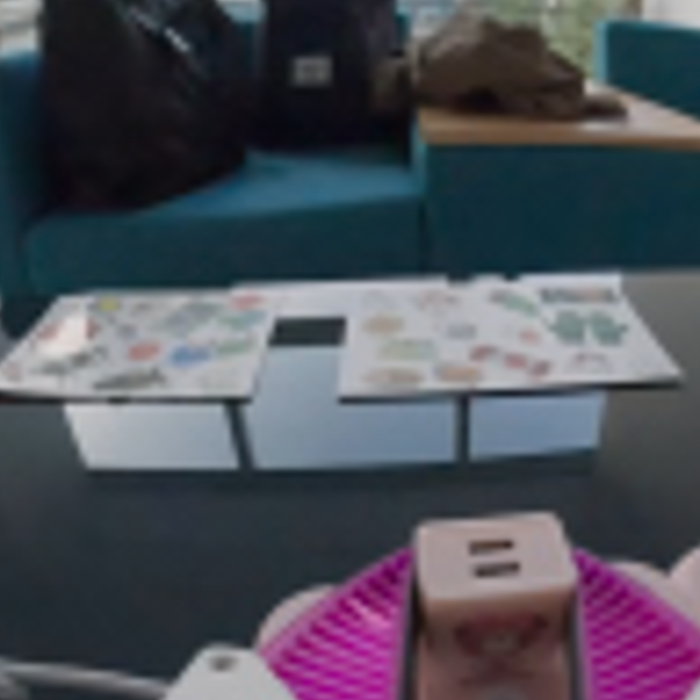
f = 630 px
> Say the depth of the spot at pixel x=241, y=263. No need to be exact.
approximately 33 inches
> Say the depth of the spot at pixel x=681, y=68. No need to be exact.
approximately 50 inches
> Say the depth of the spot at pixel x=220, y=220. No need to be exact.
approximately 33 inches
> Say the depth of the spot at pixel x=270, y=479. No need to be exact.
approximately 13 inches
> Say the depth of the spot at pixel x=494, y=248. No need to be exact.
approximately 32 inches
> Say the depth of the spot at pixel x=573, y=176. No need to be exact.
approximately 30 inches
